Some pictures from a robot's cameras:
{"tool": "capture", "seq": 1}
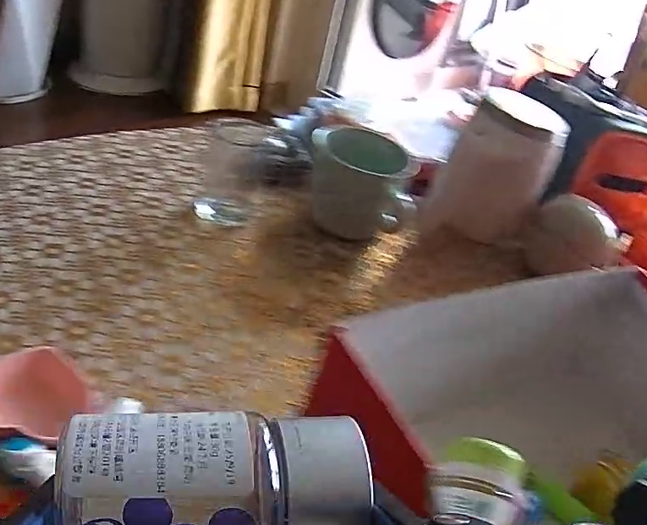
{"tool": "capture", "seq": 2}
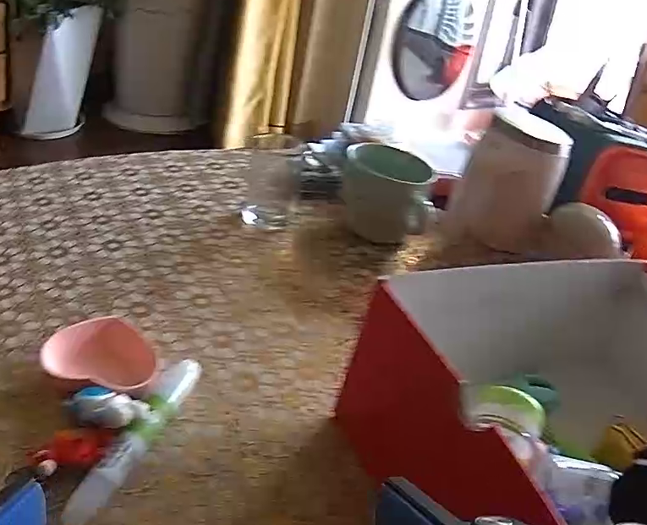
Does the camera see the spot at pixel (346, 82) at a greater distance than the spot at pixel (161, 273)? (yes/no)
Yes.

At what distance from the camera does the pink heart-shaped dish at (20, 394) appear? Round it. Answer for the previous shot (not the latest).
About 33 cm.

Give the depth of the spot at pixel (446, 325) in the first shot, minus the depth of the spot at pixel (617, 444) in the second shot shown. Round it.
-6 cm.

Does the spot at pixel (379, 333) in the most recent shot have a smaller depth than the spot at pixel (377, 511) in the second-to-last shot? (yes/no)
No.

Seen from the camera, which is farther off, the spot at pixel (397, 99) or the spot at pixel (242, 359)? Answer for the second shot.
The spot at pixel (397, 99).

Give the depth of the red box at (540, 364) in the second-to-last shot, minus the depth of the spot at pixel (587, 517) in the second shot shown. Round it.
11 cm.

